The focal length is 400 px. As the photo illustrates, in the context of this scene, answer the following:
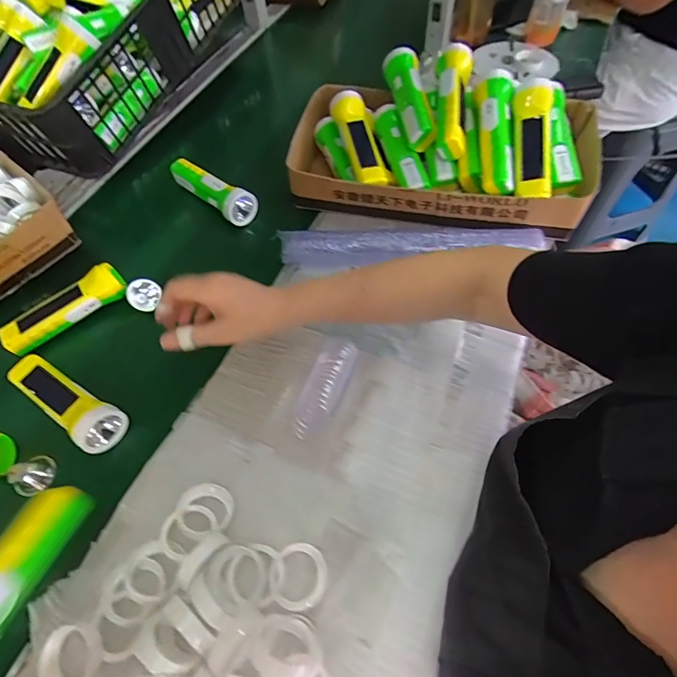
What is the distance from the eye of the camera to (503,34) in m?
0.634

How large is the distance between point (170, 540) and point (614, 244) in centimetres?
84.7

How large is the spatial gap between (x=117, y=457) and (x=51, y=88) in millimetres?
508

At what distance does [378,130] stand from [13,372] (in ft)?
1.889

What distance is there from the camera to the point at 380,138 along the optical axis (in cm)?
58.0

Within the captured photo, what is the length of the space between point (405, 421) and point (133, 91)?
2.109 feet

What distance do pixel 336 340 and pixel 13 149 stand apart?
61.8cm

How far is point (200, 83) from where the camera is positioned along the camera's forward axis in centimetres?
75.4

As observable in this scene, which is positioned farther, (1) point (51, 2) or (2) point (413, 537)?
(1) point (51, 2)

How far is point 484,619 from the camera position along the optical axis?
0.259m

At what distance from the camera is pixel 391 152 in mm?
565

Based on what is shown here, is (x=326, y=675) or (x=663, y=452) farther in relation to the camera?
(x=326, y=675)

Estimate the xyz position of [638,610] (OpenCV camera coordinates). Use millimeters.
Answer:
(141, 128, 189)

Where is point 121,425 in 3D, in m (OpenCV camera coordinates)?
(-0.248, 0.099, 0.457)

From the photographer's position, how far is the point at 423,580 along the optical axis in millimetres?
366

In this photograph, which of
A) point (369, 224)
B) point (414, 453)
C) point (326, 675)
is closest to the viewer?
point (326, 675)

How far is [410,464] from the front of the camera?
426 mm

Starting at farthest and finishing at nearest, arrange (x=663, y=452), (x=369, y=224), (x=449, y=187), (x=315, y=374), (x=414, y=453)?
(x=369, y=224) → (x=449, y=187) → (x=315, y=374) → (x=414, y=453) → (x=663, y=452)

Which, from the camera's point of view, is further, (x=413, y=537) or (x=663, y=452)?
(x=413, y=537)

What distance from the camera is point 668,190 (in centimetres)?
97.4

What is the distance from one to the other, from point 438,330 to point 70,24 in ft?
2.015

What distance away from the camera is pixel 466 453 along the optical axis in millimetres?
423

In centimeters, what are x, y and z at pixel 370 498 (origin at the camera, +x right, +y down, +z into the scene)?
(3.3, 16.4, 41.2)
